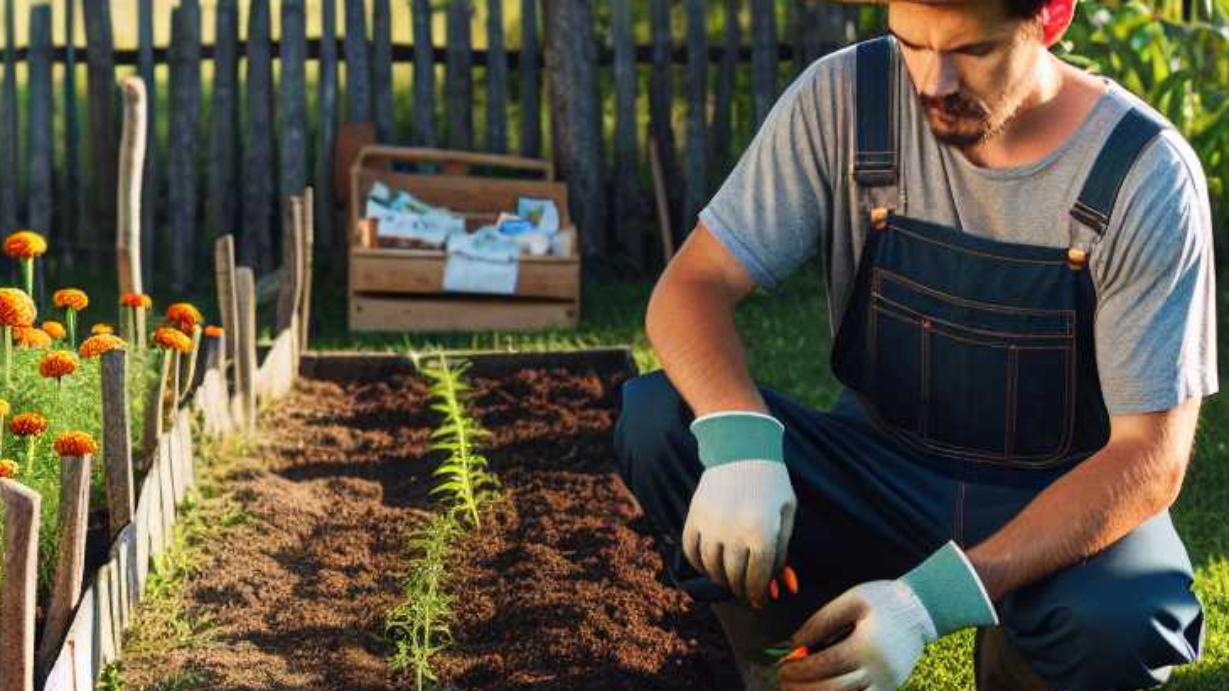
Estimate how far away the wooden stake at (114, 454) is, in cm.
403.1
